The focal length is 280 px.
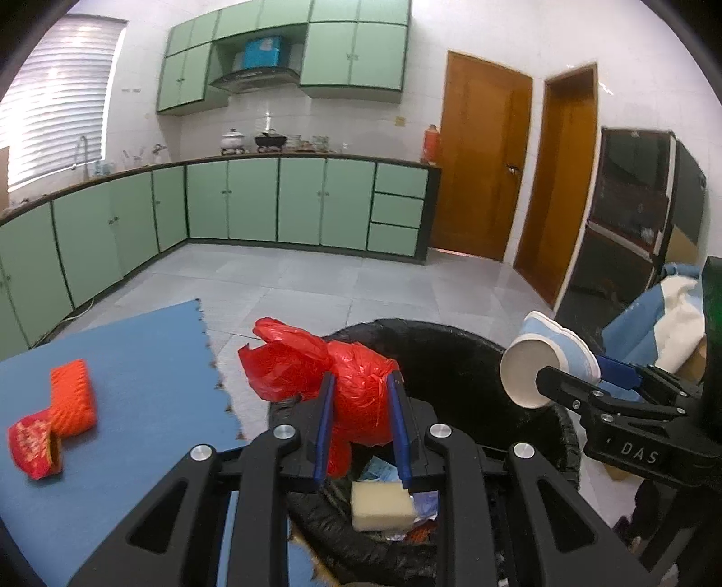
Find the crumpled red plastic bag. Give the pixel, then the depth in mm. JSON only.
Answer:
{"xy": [348, 384], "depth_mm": 118}

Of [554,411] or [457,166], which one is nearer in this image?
[554,411]

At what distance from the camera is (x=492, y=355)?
36.3 centimetres

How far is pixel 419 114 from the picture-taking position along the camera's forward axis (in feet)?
6.371

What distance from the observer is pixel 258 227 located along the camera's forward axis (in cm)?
205.1

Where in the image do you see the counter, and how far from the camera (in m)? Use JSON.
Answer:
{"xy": [136, 361], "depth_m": 0.274}

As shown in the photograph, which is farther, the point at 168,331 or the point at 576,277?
the point at 576,277

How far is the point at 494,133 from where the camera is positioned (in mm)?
1949

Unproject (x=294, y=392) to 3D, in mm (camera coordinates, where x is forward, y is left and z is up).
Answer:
(128, 33, -41)

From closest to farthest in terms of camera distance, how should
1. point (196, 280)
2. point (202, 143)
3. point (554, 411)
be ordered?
point (554, 411) → point (196, 280) → point (202, 143)

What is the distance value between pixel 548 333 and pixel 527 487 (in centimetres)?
15.9

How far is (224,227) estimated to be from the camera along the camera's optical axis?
2.067 metres

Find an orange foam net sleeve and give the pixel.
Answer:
(72, 398)

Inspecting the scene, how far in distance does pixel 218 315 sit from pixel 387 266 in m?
1.227

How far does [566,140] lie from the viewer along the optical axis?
158.3 centimetres

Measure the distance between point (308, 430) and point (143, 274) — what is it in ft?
7.180

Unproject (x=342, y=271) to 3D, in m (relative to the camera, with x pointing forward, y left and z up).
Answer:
(1.855, 0.128, 0.246)

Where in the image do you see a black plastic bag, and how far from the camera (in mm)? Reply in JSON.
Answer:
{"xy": [456, 334], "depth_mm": 386}

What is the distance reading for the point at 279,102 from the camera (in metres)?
1.939

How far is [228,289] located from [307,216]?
0.845 meters

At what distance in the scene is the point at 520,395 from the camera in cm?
17.1

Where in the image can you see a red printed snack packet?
(34,445)
